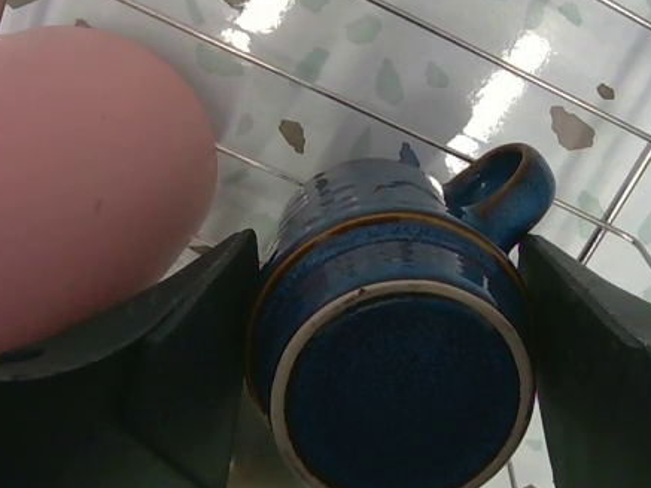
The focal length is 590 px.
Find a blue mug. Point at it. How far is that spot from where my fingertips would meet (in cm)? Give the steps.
Where the fingertips would meet: at (390, 250), depth: about 14.9 cm
Blue mug: at (392, 372), depth: about 10.8 cm
Forward = object depth - fingertip depth = 10.8 - 14.9 = -4.1 cm
Right of the fingertips: about 0.1 cm
Down from the fingertips: about 1.8 cm
Distance = sqrt(forward^2 + right^2 + down^2) = sqrt((-4.1)^2 + 0.1^2 + 1.8^2) = 4.5 cm
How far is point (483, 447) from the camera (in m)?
0.113
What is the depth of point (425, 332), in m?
0.107
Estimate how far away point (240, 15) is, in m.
0.189
